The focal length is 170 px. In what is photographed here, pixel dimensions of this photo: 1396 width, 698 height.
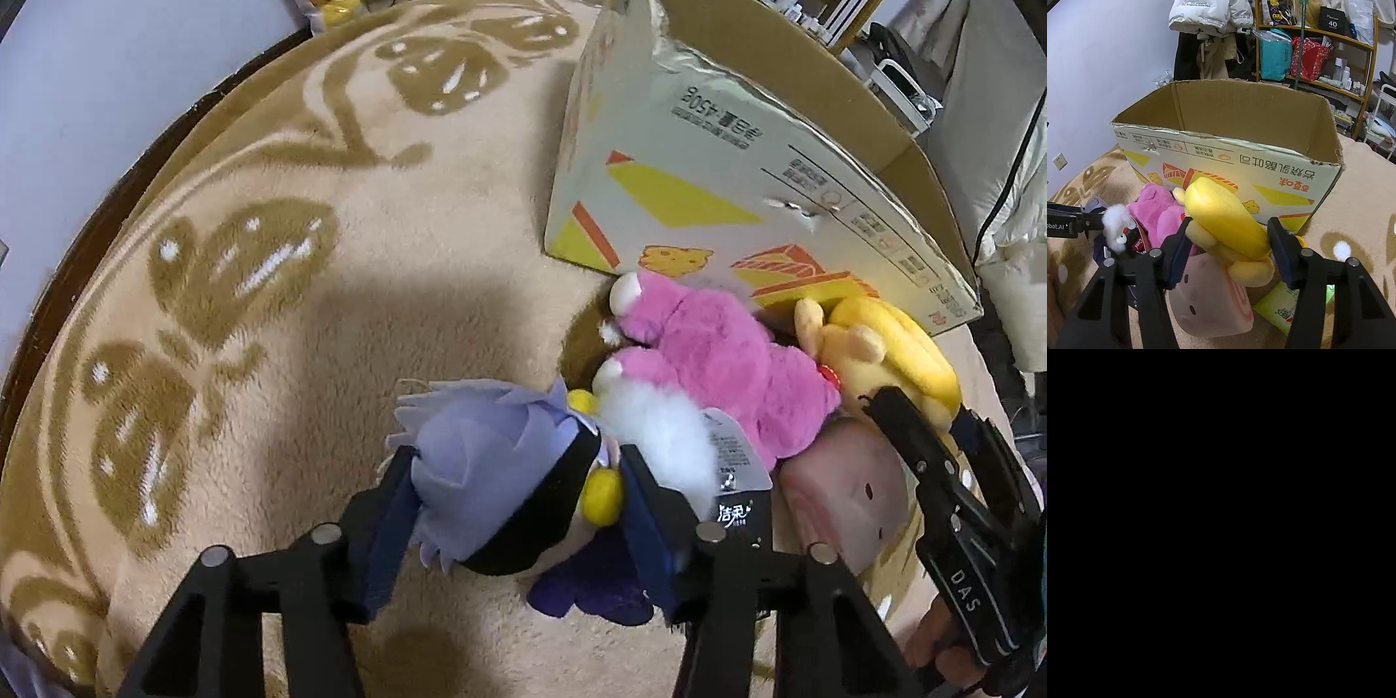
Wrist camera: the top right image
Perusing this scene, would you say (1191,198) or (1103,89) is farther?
(1103,89)

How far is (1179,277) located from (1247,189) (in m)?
0.097

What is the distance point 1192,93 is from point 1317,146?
0.691ft

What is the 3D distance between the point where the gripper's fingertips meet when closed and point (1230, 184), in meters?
0.037

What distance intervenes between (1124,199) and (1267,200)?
216 mm

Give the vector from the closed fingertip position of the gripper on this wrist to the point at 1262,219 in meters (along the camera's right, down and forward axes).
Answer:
(0.036, 0.010, 0.045)

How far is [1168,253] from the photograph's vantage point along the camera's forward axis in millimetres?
75

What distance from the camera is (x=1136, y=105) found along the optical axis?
0.197m

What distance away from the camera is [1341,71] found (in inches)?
25.08

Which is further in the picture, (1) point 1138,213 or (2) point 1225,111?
(2) point 1225,111

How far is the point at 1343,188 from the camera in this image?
20.9cm

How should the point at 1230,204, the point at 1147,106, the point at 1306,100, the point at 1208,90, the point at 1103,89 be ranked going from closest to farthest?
the point at 1230,204, the point at 1306,100, the point at 1147,106, the point at 1208,90, the point at 1103,89

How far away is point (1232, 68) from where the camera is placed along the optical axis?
93.9 cm

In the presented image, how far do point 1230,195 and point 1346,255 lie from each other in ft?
0.554

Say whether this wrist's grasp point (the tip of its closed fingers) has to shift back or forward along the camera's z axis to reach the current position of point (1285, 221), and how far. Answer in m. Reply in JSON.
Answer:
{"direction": "forward", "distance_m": 0.030}

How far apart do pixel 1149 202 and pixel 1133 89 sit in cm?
109.7

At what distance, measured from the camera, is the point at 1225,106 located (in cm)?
24.9

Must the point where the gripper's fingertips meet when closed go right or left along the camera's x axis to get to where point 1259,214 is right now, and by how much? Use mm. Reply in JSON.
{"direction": "right", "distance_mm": 31}

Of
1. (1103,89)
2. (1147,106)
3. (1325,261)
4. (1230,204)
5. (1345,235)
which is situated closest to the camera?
(1325,261)

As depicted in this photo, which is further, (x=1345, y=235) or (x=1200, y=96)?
(x=1200, y=96)

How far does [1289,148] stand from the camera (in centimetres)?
25.5

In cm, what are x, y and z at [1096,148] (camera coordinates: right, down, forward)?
(-86.8, -18.6, 89.4)

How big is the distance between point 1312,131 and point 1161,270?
24.4 cm

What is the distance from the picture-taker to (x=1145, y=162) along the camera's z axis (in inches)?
7.49

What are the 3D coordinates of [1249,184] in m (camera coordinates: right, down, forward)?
(0.024, 0.008, 0.138)

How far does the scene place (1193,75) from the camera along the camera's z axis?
90.0 cm

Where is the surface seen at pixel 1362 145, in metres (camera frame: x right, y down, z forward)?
(0.344, -0.075, 0.293)
